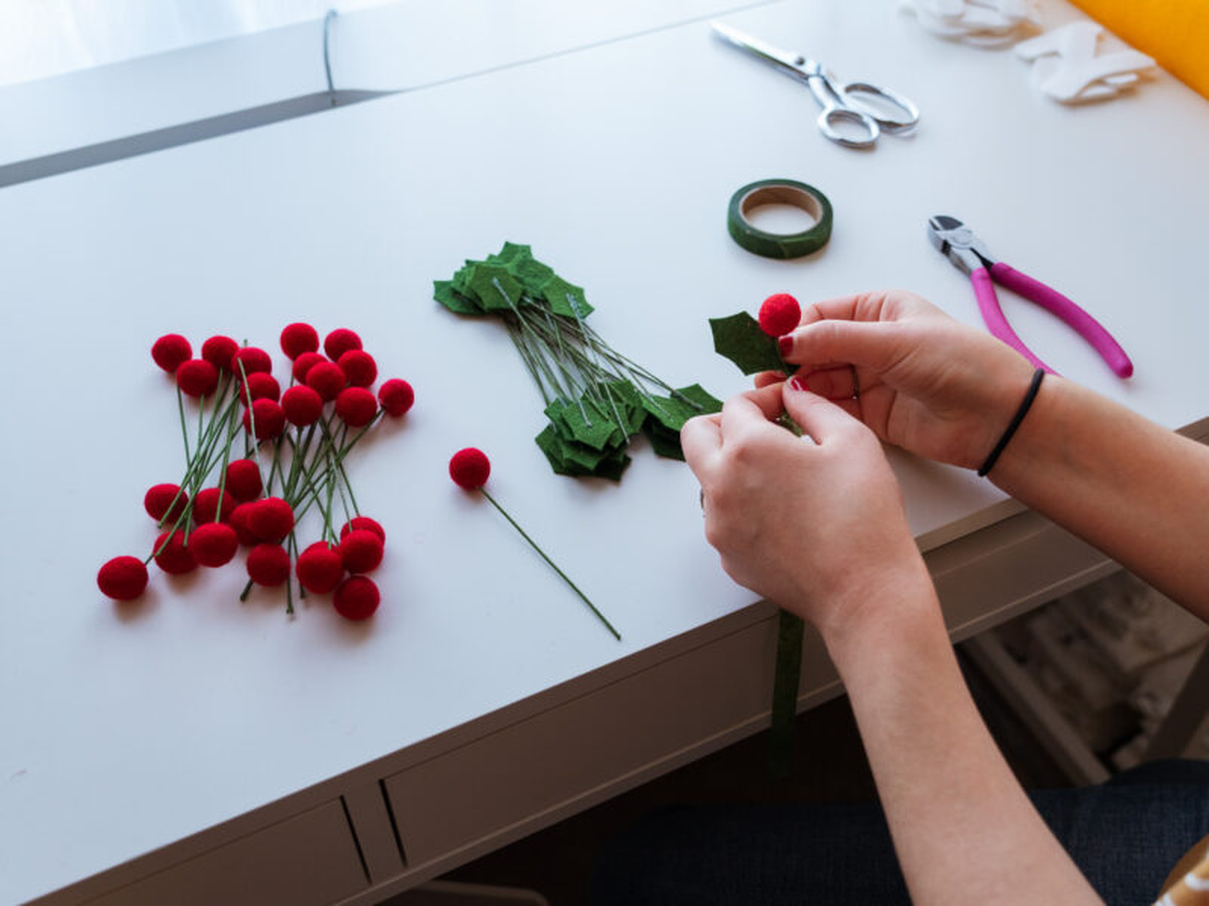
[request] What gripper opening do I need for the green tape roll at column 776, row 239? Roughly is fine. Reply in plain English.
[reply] To fit around the green tape roll at column 776, row 239, the fingers should spread 7cm.
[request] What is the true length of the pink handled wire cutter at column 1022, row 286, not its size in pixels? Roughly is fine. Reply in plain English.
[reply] Judging from the image, the pink handled wire cutter at column 1022, row 286 is about 16cm long.
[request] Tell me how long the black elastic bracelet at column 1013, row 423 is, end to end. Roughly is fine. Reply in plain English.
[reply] The true length of the black elastic bracelet at column 1013, row 423, not its pixel size, is 7cm.
